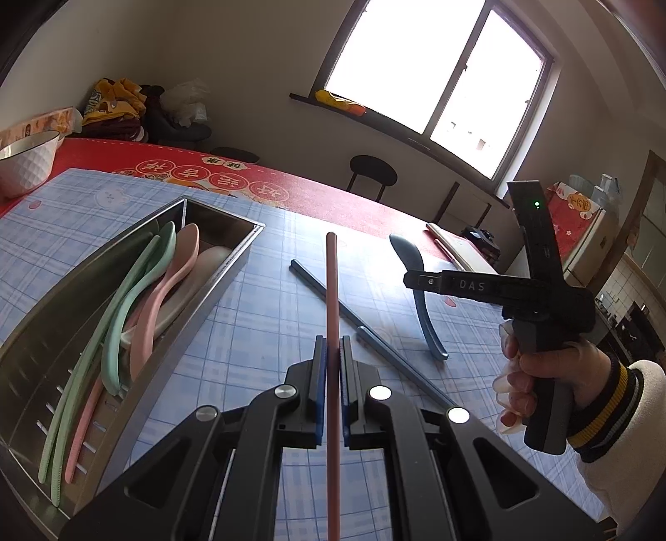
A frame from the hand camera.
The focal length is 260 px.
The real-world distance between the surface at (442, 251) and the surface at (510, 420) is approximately 41cm.
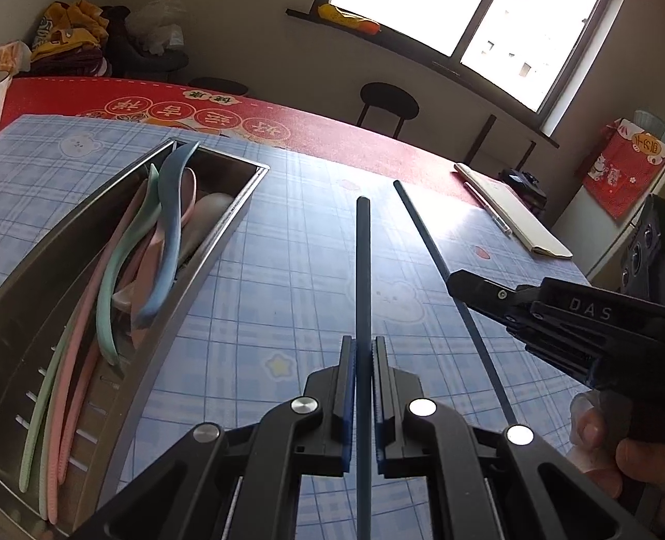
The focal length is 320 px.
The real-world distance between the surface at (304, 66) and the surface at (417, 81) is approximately 48cm.
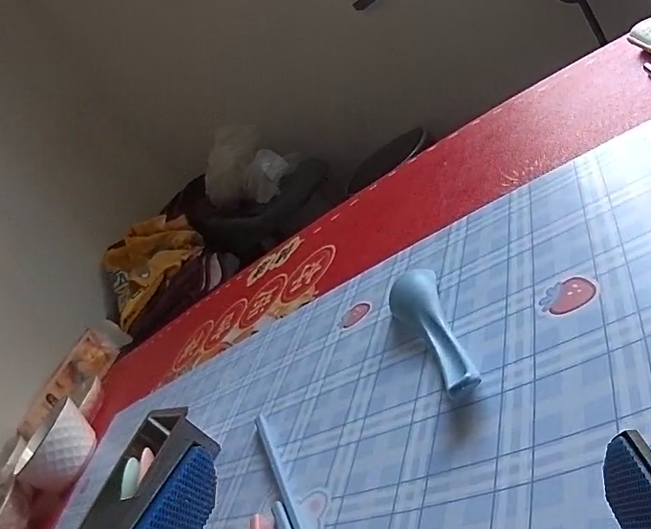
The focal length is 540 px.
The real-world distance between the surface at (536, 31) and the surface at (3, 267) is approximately 132cm.
